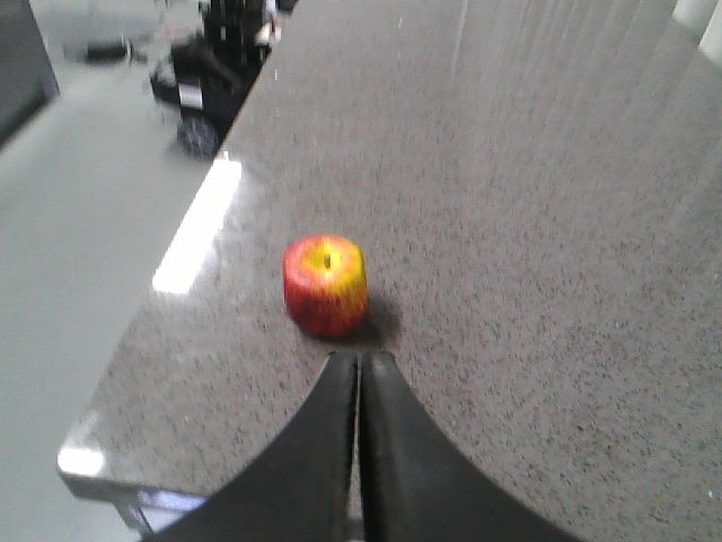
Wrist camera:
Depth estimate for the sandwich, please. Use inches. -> I can't see the sandwich here.
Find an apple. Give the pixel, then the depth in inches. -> (326, 286), 16 inches
